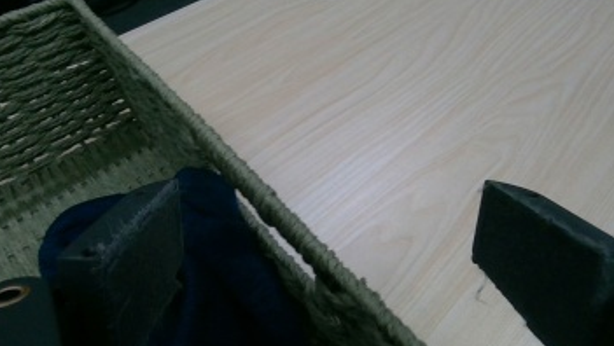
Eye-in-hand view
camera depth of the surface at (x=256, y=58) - 387 mm
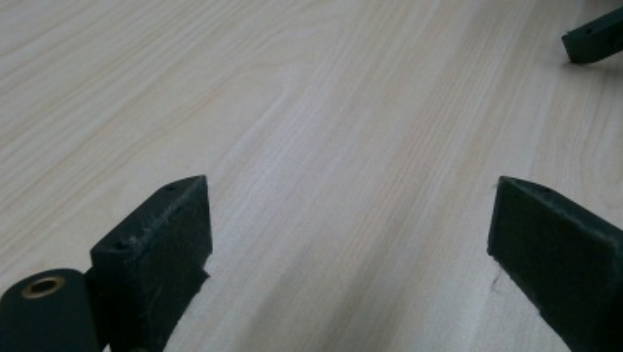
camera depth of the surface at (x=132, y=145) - 168 mm
